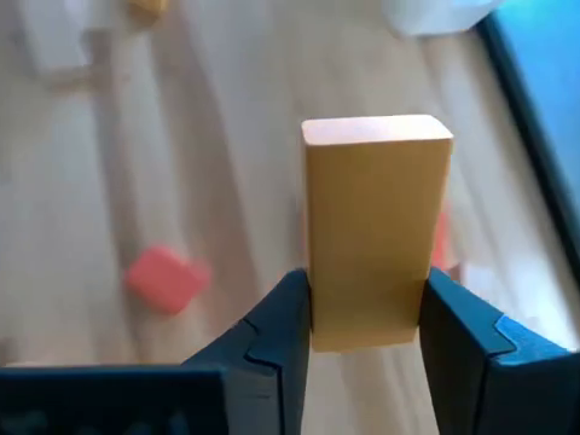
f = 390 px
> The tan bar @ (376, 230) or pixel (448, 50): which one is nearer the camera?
the tan bar @ (376, 230)
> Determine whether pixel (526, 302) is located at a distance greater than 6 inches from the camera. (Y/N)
Y
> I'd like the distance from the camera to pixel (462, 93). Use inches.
16.0 inches
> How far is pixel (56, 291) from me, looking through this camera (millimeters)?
240 millimeters
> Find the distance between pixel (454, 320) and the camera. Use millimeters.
73 millimeters
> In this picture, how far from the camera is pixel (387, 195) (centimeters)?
8.0 centimeters
